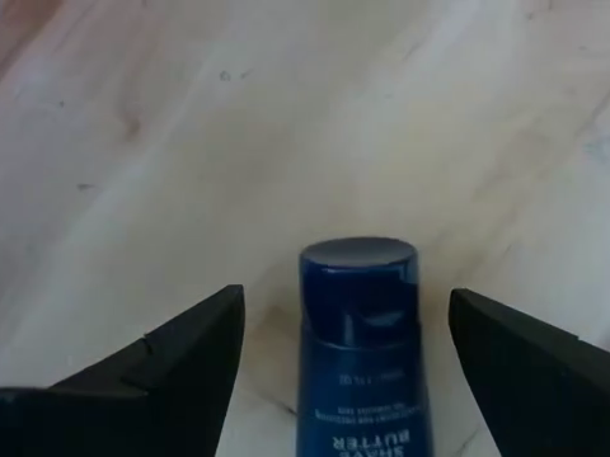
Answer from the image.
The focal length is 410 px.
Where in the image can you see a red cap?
not in the image
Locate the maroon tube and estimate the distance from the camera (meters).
not found
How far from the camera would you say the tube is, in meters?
0.094
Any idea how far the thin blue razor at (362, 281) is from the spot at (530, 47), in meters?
not in frame
